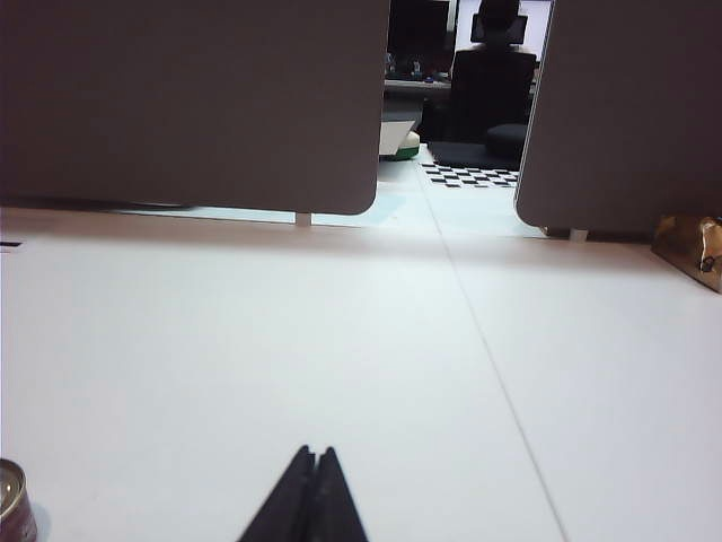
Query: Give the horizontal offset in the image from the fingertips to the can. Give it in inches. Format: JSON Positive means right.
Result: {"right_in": -6.4}
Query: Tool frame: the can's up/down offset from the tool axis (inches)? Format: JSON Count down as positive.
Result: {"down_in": 5.8}
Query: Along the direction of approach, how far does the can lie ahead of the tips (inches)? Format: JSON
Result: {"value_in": 3.1}
